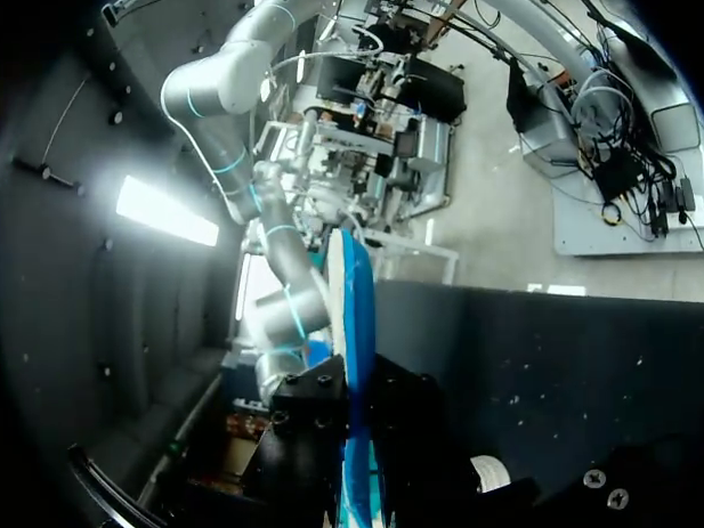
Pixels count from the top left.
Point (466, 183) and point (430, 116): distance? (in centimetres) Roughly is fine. 72cm.
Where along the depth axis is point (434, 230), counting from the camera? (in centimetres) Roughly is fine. 185cm.
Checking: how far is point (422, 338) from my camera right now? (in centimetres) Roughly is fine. 39cm.
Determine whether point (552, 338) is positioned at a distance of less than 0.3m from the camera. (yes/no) Yes.
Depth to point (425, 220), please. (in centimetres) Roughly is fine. 202cm.
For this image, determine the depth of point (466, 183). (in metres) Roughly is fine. 1.48m.
